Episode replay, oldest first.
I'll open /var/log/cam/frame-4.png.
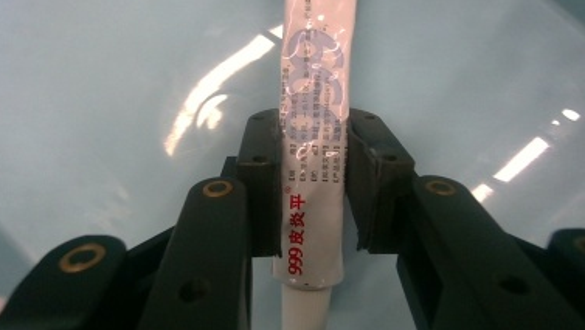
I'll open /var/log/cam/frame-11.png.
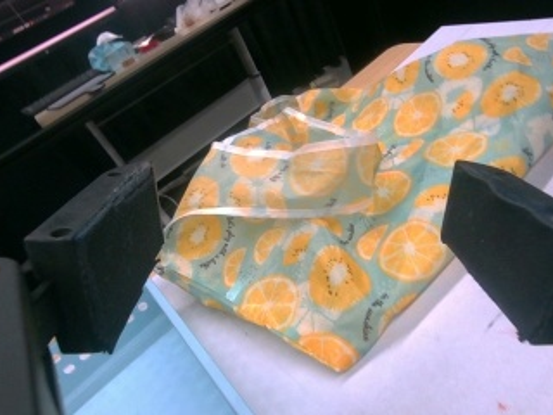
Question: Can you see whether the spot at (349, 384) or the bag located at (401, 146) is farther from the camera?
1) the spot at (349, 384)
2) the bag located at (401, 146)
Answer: 2

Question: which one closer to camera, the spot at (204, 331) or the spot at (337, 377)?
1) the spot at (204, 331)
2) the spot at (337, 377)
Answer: 2

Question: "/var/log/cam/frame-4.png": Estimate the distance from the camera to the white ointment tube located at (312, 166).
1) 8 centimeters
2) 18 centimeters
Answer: 1

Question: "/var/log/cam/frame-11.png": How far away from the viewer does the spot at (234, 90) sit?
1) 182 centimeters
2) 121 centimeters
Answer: 1

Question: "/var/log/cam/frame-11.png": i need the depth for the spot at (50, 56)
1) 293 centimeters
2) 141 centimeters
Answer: 2

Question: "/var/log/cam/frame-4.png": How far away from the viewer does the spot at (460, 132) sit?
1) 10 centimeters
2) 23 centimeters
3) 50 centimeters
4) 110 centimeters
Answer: 1

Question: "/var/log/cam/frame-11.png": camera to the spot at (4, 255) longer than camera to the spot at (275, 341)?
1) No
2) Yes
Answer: 2

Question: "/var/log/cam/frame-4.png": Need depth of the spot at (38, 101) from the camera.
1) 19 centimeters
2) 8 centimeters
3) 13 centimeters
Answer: 3

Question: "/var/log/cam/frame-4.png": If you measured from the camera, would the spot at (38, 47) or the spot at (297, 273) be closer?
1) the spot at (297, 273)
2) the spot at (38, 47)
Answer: 1

